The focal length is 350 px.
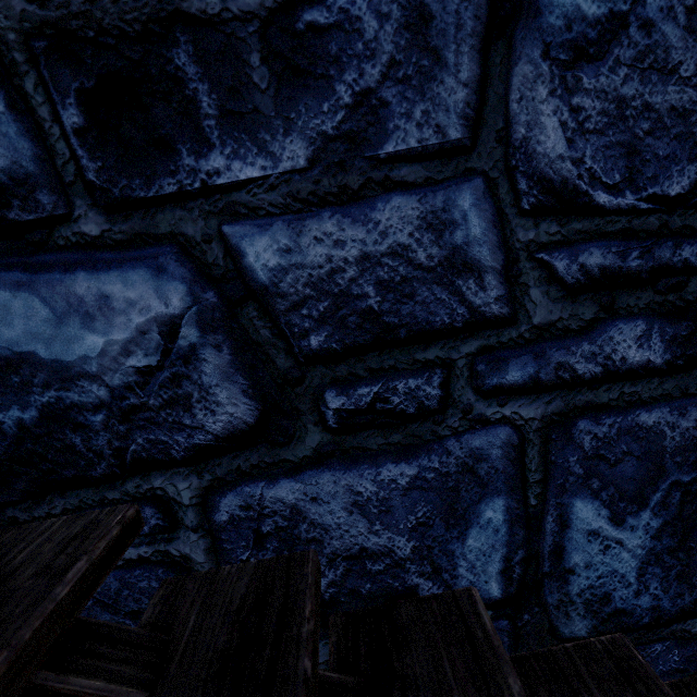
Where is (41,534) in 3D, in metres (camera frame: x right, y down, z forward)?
(-0.59, 0.35, 0.67)

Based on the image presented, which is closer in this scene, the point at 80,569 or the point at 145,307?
the point at 80,569

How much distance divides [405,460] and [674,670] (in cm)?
122

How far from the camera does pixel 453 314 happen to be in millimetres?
877

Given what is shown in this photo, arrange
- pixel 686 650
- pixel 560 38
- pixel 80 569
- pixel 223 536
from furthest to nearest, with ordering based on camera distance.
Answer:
pixel 686 650, pixel 223 536, pixel 560 38, pixel 80 569

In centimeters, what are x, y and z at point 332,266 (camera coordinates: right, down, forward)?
(-4, -20, 84)

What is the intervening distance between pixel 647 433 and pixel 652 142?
749mm

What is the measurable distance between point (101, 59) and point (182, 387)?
2.38 ft

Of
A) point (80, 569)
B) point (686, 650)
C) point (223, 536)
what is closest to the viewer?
point (80, 569)

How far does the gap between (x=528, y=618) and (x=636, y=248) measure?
1118 mm

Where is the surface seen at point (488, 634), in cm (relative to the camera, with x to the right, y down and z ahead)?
(28, 57, 69)

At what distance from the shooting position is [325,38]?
29.2 inches

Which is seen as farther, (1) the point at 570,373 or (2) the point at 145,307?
(1) the point at 570,373

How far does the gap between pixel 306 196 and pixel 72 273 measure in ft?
1.89

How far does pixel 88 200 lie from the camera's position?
0.78 meters

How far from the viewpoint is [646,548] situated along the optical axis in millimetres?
1052

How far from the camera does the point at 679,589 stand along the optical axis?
1090 mm

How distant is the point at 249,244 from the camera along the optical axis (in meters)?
0.82

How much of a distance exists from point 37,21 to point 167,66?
0.86ft

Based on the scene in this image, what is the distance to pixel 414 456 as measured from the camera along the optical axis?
0.95m

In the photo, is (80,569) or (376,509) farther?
(376,509)

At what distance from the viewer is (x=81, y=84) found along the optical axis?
74cm

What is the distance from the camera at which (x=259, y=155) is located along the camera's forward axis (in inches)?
30.8
